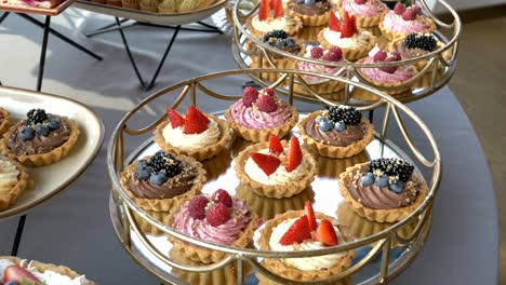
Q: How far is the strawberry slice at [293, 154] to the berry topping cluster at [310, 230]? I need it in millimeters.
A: 112 mm.
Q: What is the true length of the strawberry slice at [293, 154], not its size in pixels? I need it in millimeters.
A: 32 mm.
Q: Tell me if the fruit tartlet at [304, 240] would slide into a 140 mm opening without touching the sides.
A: Yes.
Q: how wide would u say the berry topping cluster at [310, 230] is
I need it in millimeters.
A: 39 mm.
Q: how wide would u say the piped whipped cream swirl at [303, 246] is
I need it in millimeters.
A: 59 mm.
